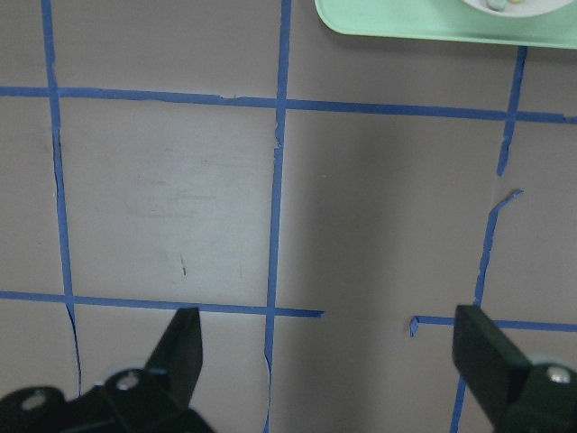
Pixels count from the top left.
is the camera less than 60 cm away from the point at 123,311
Answer in JSON.
Answer: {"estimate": true}
how far between the point at 393,275 and the point at 123,311
Measure in cm. Answer in JSON.
Answer: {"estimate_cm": 31.7}
Let me know the depth of the point at 170,84. Measure in cm. Answer in JSON.
Answer: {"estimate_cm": 42.8}
The point at 378,262 is how far from the camera? Measure in cm. Answer in JSON.
Answer: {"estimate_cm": 47.5}
What's the z-distance of the point at 351,290 from the camera? Measure in cm. Answer in JSON.
Answer: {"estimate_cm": 48.4}
If I'm looking through this camera, how far away is the point at 393,275? Measure in cm. Answer in JSON.
Answer: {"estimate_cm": 47.9}
Length of the straight line joining the point at 378,262 and the point at 170,84? Measure in cm. Answer in JSON.
Answer: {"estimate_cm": 29.1}
